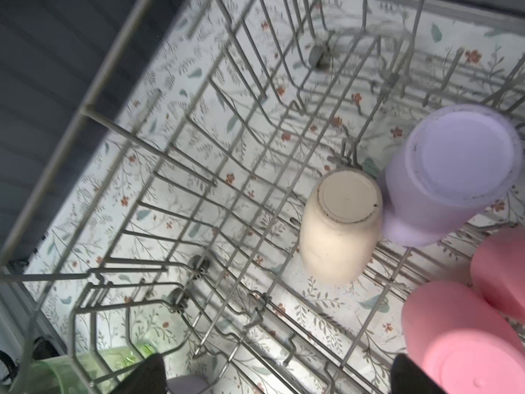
The lateral move that lines the hand up with the wide cream cup near (x=341, y=222) is 49 millimeters to the right.
The lateral move that lines the hand up with the lilac cup near (x=453, y=169) is 105 millimeters to the right.
In the gripper's frame, the lilac cup near (x=453, y=169) sits relative to its pointing line, up or down, at 44 millimeters up.
The remaining forward travel before the fingers are even with the wide cream cup near (x=341, y=222) is 106 millimeters.
